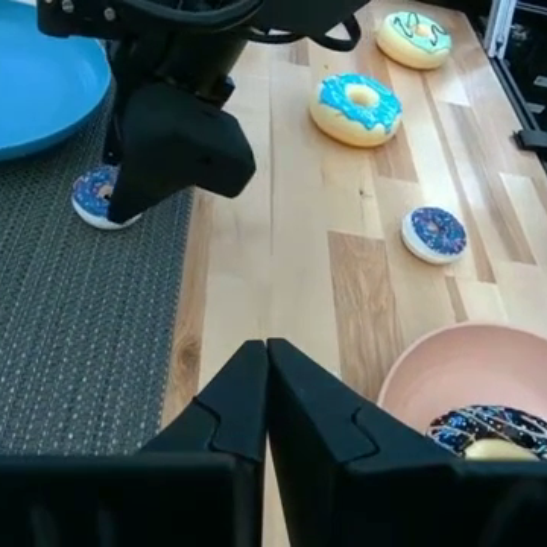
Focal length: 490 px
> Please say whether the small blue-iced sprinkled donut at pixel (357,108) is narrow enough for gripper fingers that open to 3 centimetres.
Nope.
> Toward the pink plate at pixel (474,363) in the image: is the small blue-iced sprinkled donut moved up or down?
Down.
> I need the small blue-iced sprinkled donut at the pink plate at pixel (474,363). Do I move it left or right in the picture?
Right.
